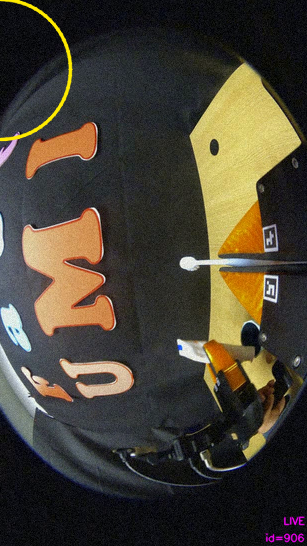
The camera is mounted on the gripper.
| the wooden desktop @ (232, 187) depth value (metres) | 0.29 |
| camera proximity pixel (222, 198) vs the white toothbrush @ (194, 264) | white toothbrush @ (194, 264) |
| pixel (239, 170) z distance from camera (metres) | 0.24 |
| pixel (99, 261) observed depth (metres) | 0.40 |
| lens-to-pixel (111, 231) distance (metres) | 0.39 |
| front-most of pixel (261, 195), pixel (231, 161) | pixel (261, 195) |
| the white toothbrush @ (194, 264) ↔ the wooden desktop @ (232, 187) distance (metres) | 0.27 |
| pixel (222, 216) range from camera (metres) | 0.36 |
